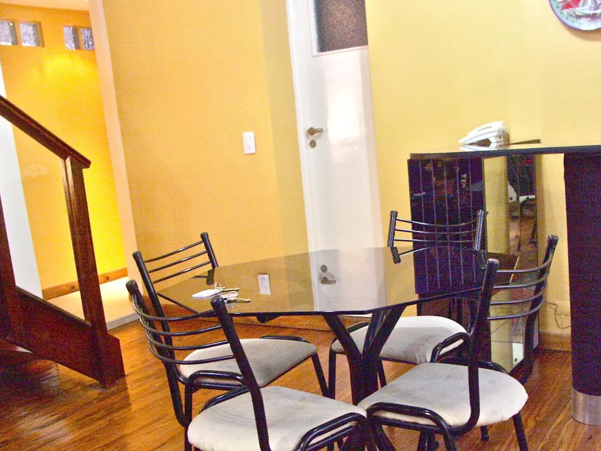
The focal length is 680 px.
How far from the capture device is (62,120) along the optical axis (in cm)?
558

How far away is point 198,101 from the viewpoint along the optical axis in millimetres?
4459

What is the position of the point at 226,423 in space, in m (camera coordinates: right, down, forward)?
(-0.20, 0.53, 1.82)

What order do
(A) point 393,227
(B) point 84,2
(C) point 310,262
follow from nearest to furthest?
1. (C) point 310,262
2. (A) point 393,227
3. (B) point 84,2

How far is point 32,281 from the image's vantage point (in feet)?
10.9

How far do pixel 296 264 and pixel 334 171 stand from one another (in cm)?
177

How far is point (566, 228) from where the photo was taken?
311cm

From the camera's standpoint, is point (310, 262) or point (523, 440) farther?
point (310, 262)

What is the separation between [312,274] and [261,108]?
6.86ft

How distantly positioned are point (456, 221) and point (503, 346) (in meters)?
0.60

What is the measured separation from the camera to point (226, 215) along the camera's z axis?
4.48 metres

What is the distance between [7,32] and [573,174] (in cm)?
440

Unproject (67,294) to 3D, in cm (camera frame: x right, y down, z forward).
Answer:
(-118, 35, 340)

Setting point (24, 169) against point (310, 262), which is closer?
point (310, 262)

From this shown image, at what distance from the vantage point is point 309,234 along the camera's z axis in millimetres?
4385

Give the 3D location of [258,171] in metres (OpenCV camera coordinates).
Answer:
(-0.26, -0.34, 4.28)

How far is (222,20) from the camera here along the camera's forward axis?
4242 millimetres

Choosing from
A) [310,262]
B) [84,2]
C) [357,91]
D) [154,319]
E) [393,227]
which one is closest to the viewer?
[154,319]

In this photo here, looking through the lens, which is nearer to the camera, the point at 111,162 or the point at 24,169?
the point at 24,169

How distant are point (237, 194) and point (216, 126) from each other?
0.46 meters

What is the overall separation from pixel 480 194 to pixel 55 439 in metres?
2.15

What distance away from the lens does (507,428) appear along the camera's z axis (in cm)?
263

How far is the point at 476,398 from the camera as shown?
1.76 metres
